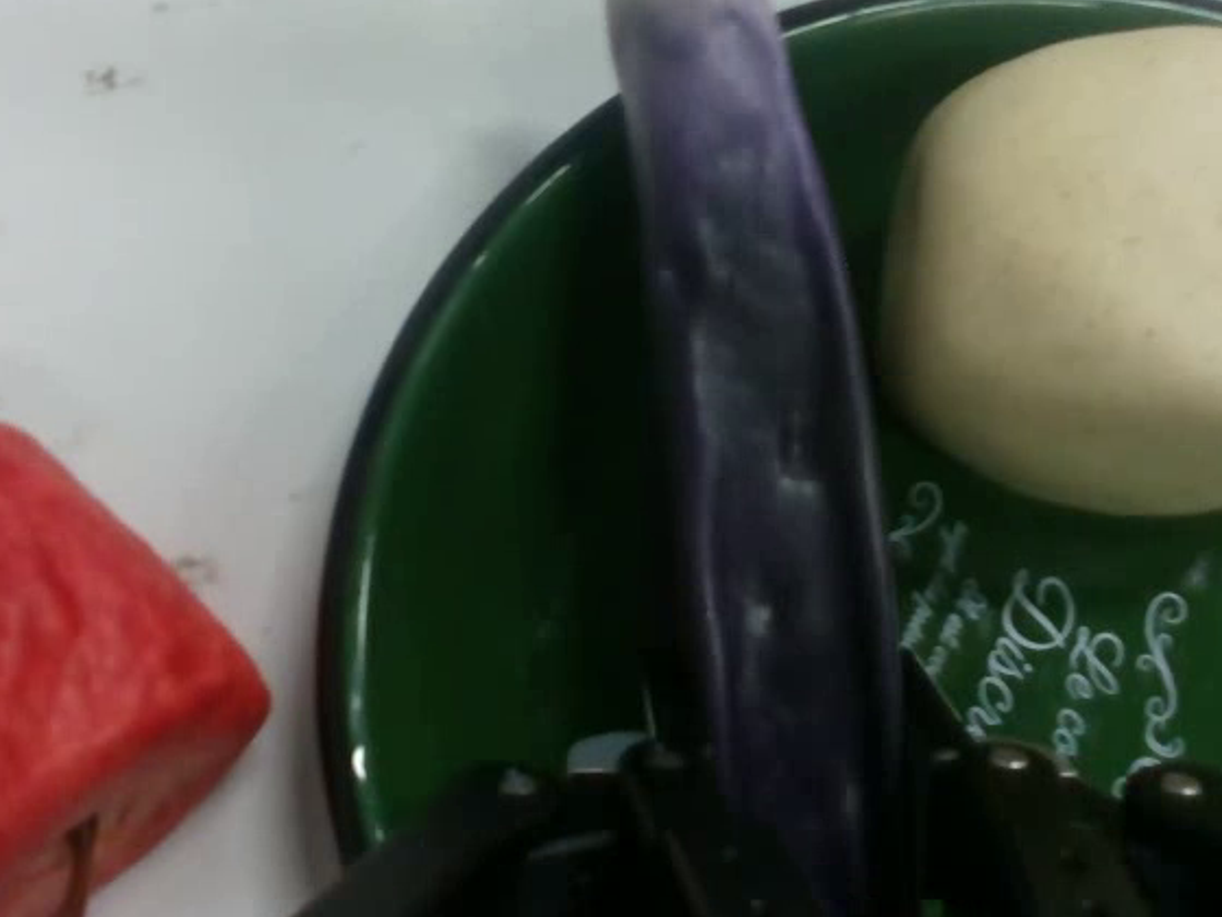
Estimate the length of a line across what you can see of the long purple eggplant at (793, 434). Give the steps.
True span ≈ 2.5 cm
Edge pixels: (672, 447), (871, 427)
Span in pixels = √((871 − 672)² + (447 − 427)²) = 200 px
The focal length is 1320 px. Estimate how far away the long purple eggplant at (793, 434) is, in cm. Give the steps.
Distance from the camera = focal length × true span ÷ span in pixels = 1320 × 2.5 ÷ 200 = 16.5 cm
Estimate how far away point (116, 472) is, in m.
0.23
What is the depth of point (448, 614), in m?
0.21
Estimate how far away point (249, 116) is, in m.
0.25
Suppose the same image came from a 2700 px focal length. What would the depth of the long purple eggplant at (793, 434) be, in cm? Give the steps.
Distance from the camera = focal length × true span ÷ span in pixels = 2700 × 2.5 ÷ 200 = 33.8 cm
